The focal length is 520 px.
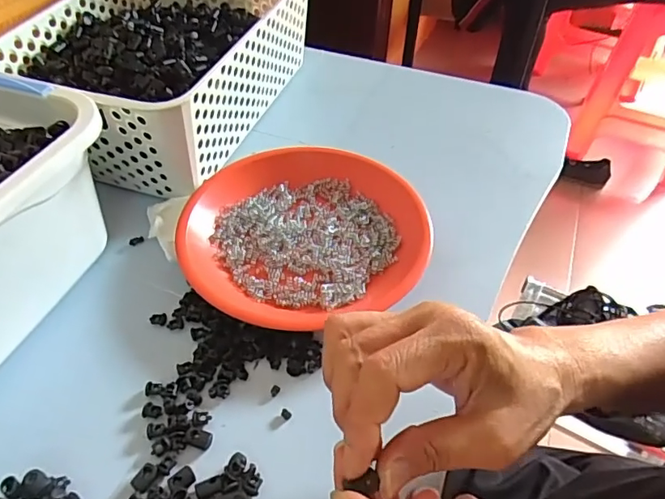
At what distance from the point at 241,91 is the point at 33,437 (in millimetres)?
322

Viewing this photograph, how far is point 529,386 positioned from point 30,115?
1.247 ft

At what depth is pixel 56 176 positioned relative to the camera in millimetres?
318

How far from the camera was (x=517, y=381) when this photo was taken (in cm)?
24.5

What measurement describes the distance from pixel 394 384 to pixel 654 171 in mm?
1502

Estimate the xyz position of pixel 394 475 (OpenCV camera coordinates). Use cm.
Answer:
(2.6, 9.7, 22.9)

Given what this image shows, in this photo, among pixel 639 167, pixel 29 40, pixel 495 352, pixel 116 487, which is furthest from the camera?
pixel 639 167

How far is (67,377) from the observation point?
0.338 meters

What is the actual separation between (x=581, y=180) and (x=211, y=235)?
1.333m

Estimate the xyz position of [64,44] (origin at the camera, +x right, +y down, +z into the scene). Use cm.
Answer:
(-25.0, -19.1, 46.6)

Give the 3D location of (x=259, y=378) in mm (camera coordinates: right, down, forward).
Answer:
(-49, 86, 347)

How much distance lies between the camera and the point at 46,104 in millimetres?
365

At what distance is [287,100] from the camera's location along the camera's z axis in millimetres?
558

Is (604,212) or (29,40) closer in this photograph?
(29,40)

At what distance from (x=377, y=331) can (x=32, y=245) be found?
0.239m

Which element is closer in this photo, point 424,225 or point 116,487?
point 116,487

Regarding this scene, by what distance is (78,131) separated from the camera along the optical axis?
1.060ft

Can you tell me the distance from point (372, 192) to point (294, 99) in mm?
173

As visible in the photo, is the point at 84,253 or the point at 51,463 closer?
the point at 51,463

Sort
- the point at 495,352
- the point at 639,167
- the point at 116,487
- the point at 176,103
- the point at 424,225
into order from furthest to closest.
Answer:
the point at 639,167, the point at 424,225, the point at 176,103, the point at 116,487, the point at 495,352

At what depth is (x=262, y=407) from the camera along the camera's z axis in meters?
0.333

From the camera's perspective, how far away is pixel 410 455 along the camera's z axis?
0.233 metres

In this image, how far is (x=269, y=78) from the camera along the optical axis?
1.716 feet
